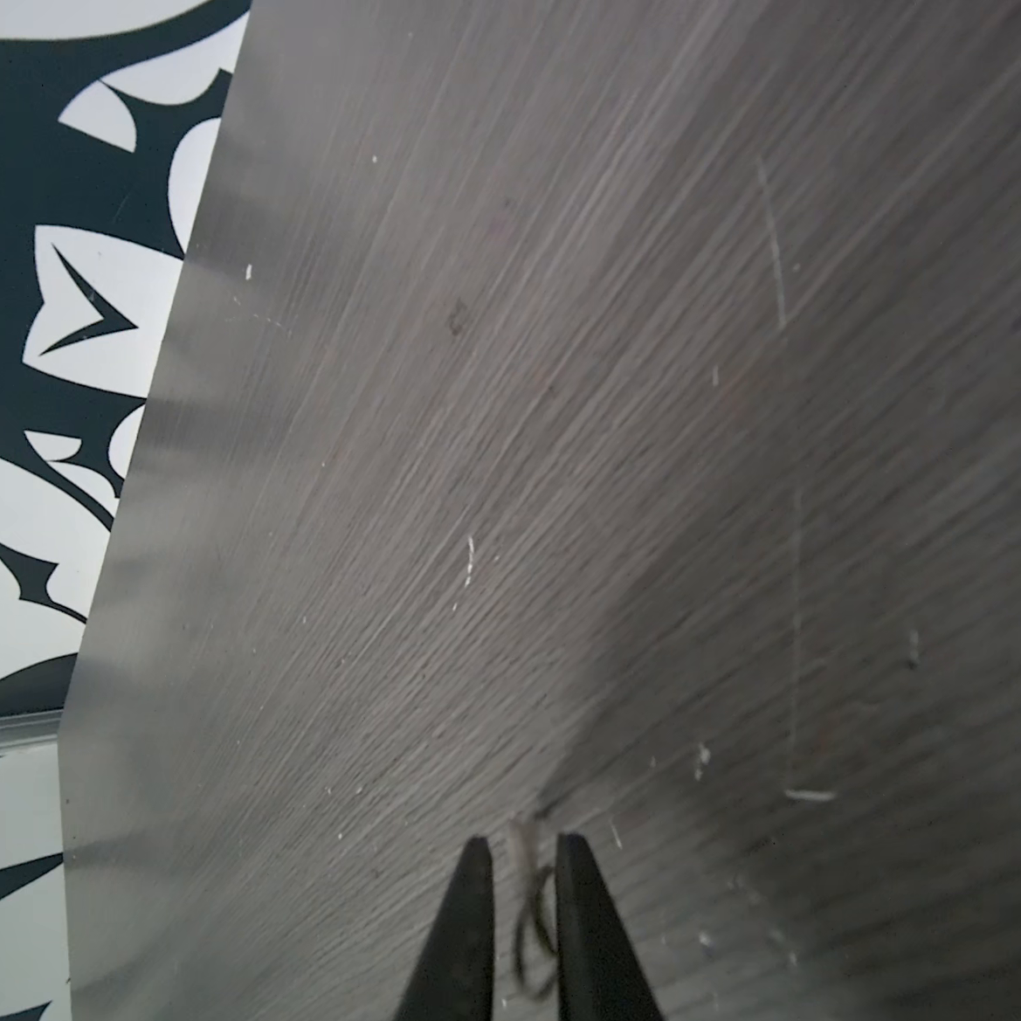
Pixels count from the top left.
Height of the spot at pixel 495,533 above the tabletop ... 0.000 metres.
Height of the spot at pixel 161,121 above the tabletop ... 0.017 metres.
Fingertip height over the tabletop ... 0.028 metres.
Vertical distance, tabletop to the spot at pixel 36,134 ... 0.071 metres.
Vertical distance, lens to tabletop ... 0.094 metres.
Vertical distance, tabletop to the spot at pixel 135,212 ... 0.020 metres.
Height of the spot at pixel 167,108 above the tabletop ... 0.015 metres.
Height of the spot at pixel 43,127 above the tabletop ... 0.069 metres.
